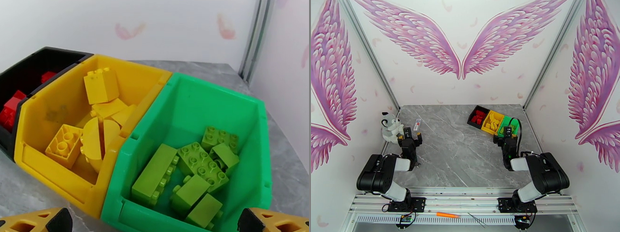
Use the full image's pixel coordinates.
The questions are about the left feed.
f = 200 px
What distance along the pointing axis separates the jaws from the bins located at (49,170)?
Answer:
69 mm
The bins located at (49,170) is to the right of the end effector, true?
Answer:
no
